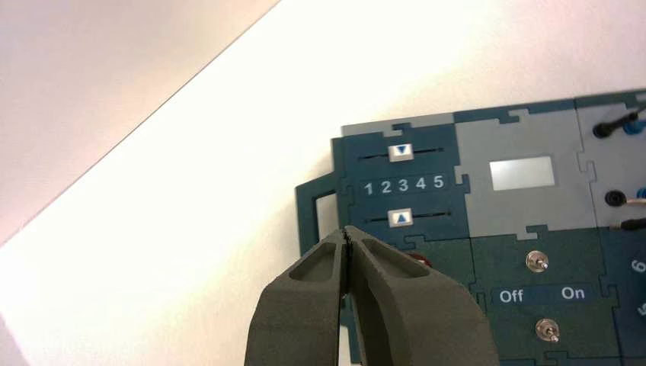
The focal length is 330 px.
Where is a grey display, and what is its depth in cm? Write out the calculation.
Location: (520, 173)
Edge pixels: (491, 176), (552, 170)
Size in pixels = sqrt((552 - 491)**2 + (176 - 170)**2) = 61 px
Actual size ~ 4.9 cm
Distance = focal length * actual size / size in pixels = 330 * 4.9 / 61 = 26.5 cm
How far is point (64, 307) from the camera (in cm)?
40.9
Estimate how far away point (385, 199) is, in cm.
28.8
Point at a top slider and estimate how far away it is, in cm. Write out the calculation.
Location: (401, 152)
Edge pixels: (388, 154), (412, 151)
Size in pixels = sqrt((412 - 388)**2 + (154 - 151)**2) = 24 px
Actual size ~ 2.1 cm
Distance = focal length * actual size / size in pixels = 330 * 2.1 / 24 = 28.9 cm
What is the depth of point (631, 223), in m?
0.250
